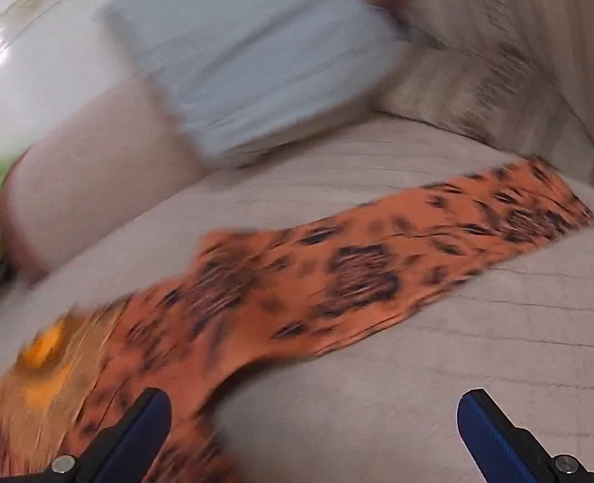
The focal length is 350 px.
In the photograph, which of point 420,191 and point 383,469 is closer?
point 383,469

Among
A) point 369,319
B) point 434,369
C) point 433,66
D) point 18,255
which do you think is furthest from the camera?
point 18,255

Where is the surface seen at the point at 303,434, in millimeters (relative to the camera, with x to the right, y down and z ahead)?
(3, 135, 216)

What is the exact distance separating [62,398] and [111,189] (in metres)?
0.382

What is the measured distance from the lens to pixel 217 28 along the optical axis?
0.458 metres

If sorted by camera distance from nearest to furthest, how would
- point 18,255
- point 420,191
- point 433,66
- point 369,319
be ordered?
point 369,319, point 420,191, point 433,66, point 18,255

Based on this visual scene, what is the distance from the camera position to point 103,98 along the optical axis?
60.6 cm

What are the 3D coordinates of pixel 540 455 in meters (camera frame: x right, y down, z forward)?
(0.061, 0.051, 0.058)

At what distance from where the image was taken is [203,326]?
0.252 metres

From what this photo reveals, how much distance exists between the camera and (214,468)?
196 millimetres

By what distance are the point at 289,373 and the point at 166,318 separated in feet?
0.447

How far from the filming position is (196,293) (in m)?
0.286

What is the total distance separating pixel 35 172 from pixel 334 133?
581mm

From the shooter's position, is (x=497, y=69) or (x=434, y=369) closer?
(x=434, y=369)

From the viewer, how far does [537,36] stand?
284 mm

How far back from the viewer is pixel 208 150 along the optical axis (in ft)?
1.493

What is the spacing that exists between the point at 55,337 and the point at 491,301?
506 millimetres

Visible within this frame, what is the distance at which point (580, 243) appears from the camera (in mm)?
238

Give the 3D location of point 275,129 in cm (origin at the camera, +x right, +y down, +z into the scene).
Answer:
(-2.9, -15.1, 45.1)

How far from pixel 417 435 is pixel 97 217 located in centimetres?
61.8

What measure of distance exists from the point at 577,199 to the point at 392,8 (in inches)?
18.27

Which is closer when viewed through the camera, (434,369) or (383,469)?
(383,469)

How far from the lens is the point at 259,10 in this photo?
470mm
